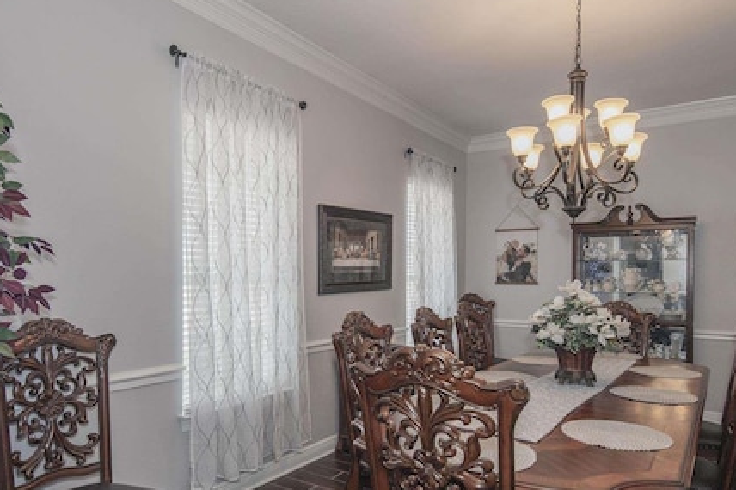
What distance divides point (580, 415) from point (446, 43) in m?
2.61

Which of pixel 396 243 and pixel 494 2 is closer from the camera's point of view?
pixel 494 2

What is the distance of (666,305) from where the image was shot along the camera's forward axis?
15.8ft

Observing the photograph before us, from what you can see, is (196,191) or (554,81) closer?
(196,191)

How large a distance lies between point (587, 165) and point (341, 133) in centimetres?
200

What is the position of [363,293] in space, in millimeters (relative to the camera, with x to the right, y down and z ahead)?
(-38, 410, 4301)

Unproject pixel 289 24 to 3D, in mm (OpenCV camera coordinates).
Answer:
(-503, -1394, 3439)

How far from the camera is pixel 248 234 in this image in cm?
318

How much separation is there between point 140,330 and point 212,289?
1.47 feet

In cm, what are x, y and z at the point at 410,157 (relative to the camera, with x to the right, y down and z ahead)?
(39, -80, 494)

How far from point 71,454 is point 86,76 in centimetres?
170

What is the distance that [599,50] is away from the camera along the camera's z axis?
12.4ft

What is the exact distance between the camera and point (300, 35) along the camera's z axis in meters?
3.58

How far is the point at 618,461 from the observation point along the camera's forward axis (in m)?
1.60

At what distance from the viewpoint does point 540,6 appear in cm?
315

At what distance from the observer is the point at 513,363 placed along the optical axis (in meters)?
3.33

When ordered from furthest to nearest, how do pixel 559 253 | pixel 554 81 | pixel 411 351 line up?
pixel 559 253 → pixel 554 81 → pixel 411 351

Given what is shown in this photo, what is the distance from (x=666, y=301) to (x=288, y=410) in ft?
11.9

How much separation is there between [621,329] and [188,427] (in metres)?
2.39

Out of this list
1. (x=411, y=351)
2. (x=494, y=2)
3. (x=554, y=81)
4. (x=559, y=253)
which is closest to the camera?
(x=411, y=351)

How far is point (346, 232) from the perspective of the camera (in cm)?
411

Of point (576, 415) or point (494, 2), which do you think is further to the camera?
point (494, 2)

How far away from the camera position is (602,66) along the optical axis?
406 cm
